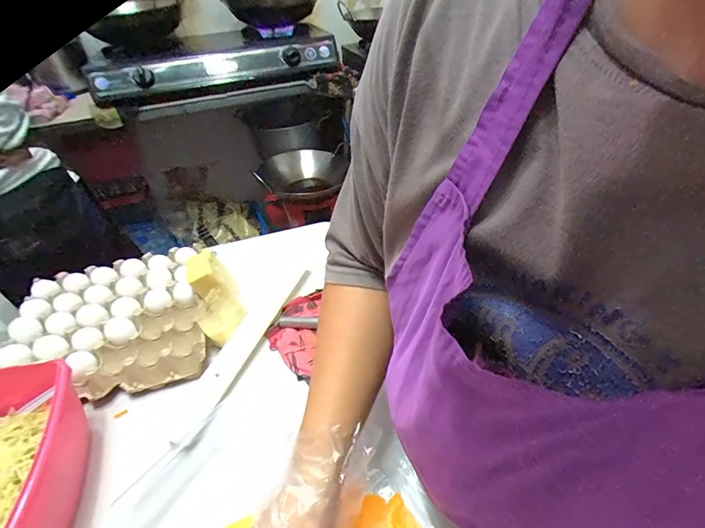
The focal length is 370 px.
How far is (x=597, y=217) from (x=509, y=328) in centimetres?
6.8

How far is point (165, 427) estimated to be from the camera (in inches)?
18.69

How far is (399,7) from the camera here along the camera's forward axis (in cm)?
22.3

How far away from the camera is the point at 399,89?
0.22 metres

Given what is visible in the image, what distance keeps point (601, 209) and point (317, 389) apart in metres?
0.27

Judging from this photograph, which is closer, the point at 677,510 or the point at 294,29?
the point at 677,510

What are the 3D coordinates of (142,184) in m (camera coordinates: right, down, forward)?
(-0.815, -0.309, 1.448)

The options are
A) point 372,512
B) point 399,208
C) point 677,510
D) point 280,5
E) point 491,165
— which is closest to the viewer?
point 677,510

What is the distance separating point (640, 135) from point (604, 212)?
0.093 ft

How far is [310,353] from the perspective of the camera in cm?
54.9

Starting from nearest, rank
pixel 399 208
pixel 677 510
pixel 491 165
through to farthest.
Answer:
pixel 677 510 → pixel 491 165 → pixel 399 208

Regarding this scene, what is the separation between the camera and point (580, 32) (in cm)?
14.5

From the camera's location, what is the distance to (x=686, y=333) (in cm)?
13.0

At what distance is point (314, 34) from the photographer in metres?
1.18

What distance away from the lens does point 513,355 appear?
183mm

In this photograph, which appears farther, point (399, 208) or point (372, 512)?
point (372, 512)

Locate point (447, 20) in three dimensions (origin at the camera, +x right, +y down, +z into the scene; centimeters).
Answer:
(5.0, -12.8, 19.4)

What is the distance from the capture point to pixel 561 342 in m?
0.17

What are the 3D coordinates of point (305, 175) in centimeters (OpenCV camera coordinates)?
(-16.7, -31.4, 131.8)

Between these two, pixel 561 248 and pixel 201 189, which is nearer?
pixel 561 248

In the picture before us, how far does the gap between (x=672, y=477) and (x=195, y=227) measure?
5.494ft

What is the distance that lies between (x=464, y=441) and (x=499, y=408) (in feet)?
0.09

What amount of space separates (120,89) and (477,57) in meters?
1.12
